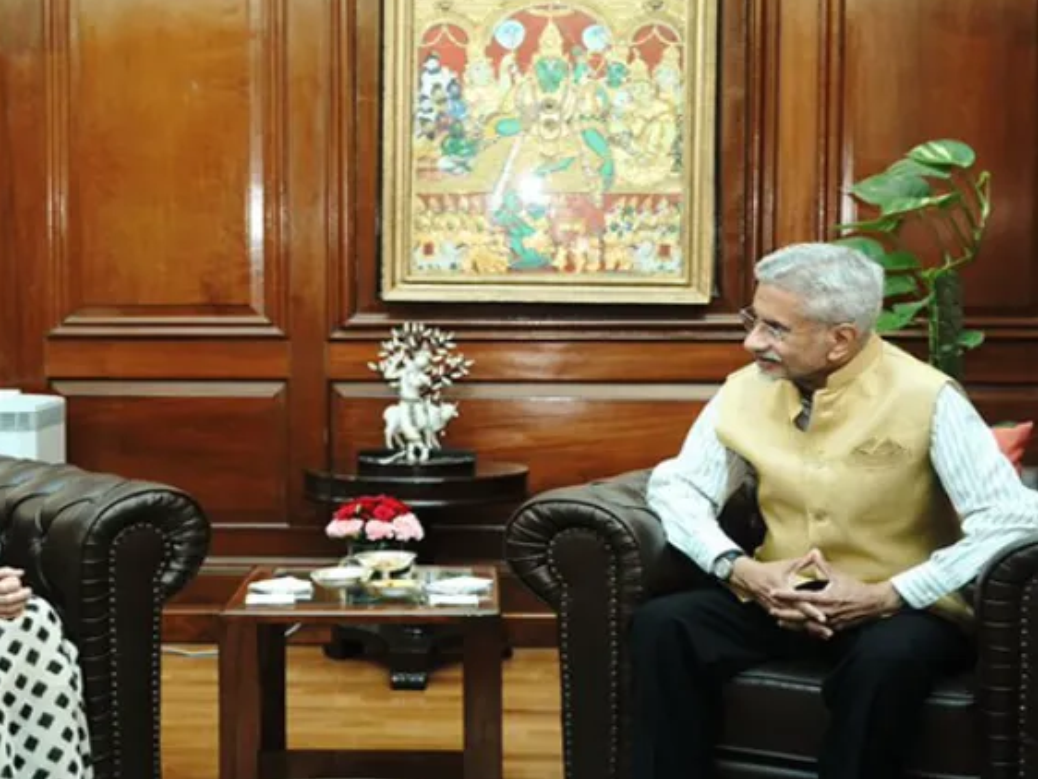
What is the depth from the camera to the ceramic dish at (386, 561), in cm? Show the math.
Edges: (349, 559), (416, 559)
Physical size across the line of sight ≈ 14.3 cm
Apparent size = 416 - 349 = 67 px
Focal length ≈ 1530 px
Depth = focal length · physical size / apparent size = 1530 · 14.3 / 67 = 326.6 cm
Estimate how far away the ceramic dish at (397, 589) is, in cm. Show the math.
Edges: (365, 589), (422, 589)
Physical size across the line of sight ≈ 11.8 cm
Apparent size = 422 - 365 = 57 px
Depth = focal length · physical size / apparent size = 1530 · 11.8 / 57 = 316.7 cm
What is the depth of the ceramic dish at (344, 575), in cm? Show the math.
Edges: (309, 576), (371, 573)
Physical size across the line of sight ≈ 13.0 cm
Apparent size = √((371 - 309)² + (576 - 573)²) = 62 px
Depth = focal length · physical size / apparent size = 1530 · 13.0 / 62 = 320.8 cm
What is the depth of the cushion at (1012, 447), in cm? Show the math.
Edges: (1017, 422), (1017, 467)
Physical size across the line of sight ≈ 9.5 cm
Apparent size = 467 - 422 = 45 px
Depth = focal length · physical size / apparent size = 1530 · 9.5 / 45 = 323.0 cm
